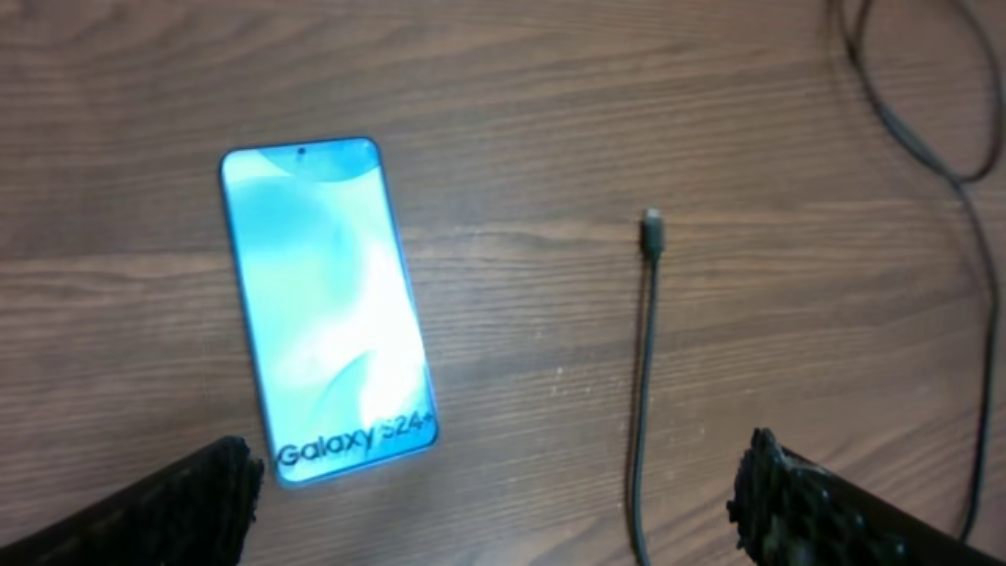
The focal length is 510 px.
Lengthwise, the slim rectangular blue-teal-screened phone comes in at around six inches.
For the slim rectangular blue-teal-screened phone, the width is three inches.
